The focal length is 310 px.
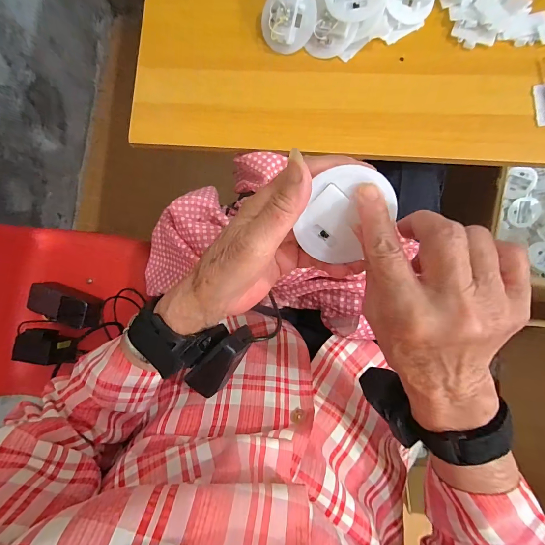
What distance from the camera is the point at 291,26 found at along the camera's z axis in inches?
14.12

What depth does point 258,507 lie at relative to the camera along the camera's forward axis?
177 mm

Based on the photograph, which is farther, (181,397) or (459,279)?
(181,397)

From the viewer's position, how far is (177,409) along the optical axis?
0.284 m

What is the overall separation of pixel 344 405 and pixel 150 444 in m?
0.177

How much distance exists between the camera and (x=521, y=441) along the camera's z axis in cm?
62.8

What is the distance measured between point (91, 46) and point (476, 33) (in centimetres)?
99.6

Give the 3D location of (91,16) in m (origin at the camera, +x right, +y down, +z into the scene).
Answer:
(-0.517, -0.726, 0.837)

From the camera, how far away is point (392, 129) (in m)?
0.378

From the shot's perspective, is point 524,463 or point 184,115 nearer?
point 184,115

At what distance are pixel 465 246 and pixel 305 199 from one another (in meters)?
0.089

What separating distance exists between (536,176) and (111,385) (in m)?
0.838

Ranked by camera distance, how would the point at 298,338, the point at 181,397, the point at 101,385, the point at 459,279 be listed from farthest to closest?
the point at 298,338, the point at 181,397, the point at 101,385, the point at 459,279

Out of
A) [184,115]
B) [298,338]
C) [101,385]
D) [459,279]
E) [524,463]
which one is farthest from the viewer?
[524,463]

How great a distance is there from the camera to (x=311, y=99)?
388 mm

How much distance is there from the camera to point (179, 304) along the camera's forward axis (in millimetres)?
213

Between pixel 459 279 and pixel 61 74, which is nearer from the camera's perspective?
pixel 459 279

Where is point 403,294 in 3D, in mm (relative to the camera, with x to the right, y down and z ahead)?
(71, 12, 172)

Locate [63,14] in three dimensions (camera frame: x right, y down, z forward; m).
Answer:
(-0.537, -0.661, 0.750)

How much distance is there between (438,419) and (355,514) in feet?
0.351

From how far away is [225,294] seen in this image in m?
0.202

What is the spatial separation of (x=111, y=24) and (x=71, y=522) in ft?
4.036

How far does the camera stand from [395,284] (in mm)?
175
